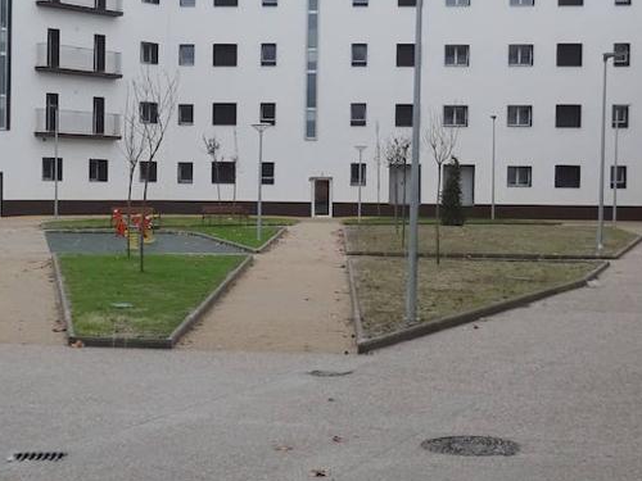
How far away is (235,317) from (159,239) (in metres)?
18.3

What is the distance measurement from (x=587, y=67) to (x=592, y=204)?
6.70 metres

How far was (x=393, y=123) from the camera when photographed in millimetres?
62902

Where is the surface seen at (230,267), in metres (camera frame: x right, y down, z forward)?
(-1.80, 0.52, 25.48)

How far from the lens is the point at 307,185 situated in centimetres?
6324

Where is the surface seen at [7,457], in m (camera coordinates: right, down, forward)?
(-2.28, 1.57, 9.37)

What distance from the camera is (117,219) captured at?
28301 millimetres

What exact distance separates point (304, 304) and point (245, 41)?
43.7 m

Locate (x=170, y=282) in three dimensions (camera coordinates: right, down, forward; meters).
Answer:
(-2.62, 0.73, 22.26)

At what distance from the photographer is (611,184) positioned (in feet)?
202

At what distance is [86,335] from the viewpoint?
54.9 feet

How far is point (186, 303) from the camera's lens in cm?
1971

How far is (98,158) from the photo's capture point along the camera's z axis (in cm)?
6102

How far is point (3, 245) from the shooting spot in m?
33.4

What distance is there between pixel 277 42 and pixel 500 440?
54.0m

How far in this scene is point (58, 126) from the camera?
5873 centimetres

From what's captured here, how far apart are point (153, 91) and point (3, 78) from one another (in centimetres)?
855

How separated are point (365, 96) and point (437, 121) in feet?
12.2
